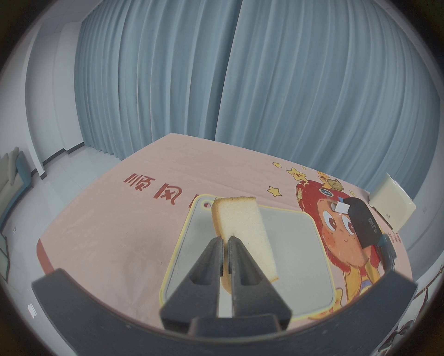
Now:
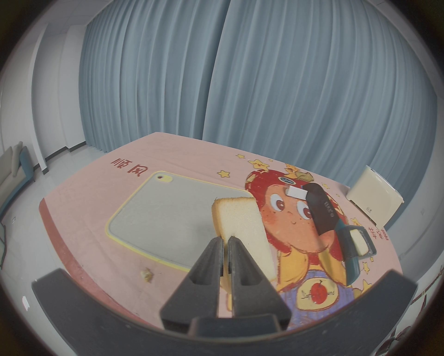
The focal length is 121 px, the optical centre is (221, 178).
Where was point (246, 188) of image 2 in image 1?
[301, 207]
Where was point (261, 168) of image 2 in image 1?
[302, 179]
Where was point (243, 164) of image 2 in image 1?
[284, 175]
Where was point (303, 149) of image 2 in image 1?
[320, 150]
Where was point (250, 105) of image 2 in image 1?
[267, 103]
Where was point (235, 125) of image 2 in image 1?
[250, 124]
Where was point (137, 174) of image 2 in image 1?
[171, 202]
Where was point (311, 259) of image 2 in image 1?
[361, 271]
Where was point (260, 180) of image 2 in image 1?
[308, 195]
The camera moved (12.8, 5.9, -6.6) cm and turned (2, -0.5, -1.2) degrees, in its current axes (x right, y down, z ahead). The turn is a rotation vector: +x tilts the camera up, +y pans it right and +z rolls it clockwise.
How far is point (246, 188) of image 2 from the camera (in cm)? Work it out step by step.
Same point in image 1: (301, 207)
Lens distortion: too large to triangulate
Depth by eye ≈ 31.6 cm
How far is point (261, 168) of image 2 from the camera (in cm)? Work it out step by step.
Same point in image 1: (302, 179)
Lens distortion: too large to triangulate
Depth by eye ≈ 43.1 cm
